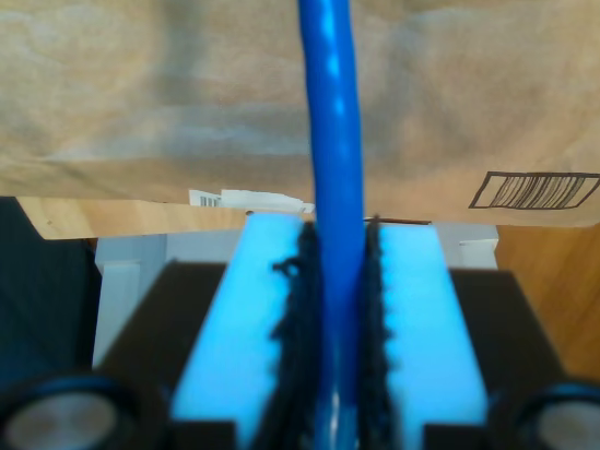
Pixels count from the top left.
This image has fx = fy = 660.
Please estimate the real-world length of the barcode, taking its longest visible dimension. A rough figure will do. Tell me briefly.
The estimate for the length of the barcode is 7 centimetres.
